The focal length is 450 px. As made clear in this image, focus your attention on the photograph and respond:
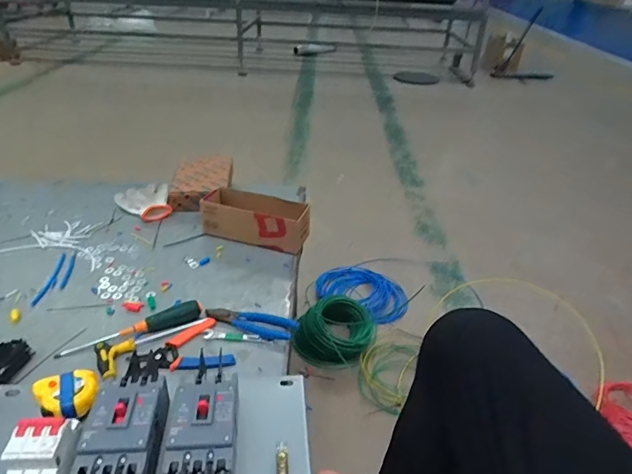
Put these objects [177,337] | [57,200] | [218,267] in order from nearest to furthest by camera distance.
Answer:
1. [177,337]
2. [218,267]
3. [57,200]

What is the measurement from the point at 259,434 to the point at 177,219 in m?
0.627

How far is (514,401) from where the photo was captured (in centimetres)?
54.1

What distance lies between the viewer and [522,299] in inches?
53.90

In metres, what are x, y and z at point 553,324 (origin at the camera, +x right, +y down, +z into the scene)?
(0.732, 0.269, 1.374)

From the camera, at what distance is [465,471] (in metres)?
0.555

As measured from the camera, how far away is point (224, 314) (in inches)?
30.81

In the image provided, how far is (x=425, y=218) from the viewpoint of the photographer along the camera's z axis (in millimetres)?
2077

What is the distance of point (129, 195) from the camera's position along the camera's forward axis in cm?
112.5

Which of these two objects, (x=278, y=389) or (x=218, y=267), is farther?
(x=218, y=267)

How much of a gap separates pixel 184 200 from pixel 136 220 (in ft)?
0.394

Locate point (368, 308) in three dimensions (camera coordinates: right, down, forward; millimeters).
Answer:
(172, 234, 1459)

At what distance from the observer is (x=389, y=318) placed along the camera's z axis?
1.419 metres

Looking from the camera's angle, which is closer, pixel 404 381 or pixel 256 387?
pixel 256 387

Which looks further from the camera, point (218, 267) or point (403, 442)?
point (218, 267)

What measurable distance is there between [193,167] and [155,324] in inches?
22.54

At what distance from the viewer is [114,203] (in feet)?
3.607

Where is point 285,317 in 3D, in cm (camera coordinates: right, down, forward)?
(-5.4, 14.2, 79.0)

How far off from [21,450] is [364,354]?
35.86 inches

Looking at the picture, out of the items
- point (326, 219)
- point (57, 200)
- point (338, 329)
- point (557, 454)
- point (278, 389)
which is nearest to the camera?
point (557, 454)

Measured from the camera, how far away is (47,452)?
479 millimetres

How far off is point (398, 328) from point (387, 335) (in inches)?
2.20

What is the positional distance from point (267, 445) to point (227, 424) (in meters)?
0.086
